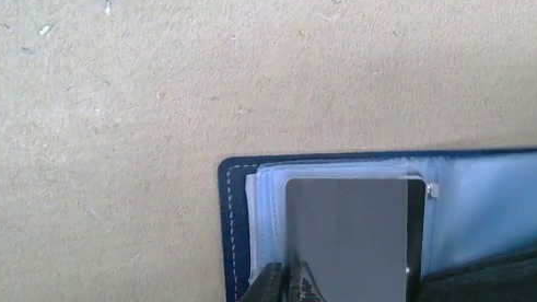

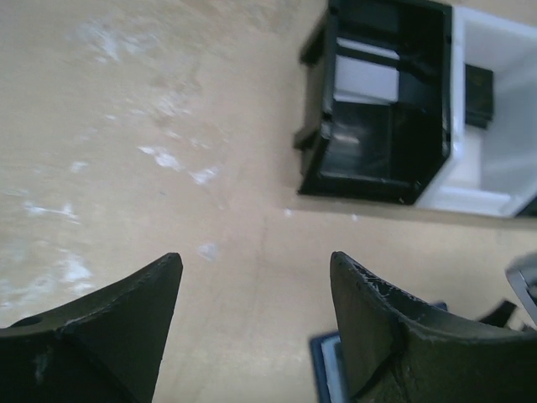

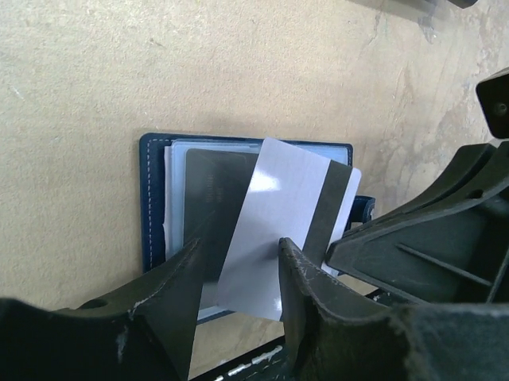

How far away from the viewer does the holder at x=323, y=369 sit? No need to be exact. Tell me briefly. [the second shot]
It's 12 inches away.
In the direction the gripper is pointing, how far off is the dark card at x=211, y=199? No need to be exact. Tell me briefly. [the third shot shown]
Close to 1 inch.
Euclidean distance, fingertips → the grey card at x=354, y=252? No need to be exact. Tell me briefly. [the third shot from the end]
Close to 1 inch.
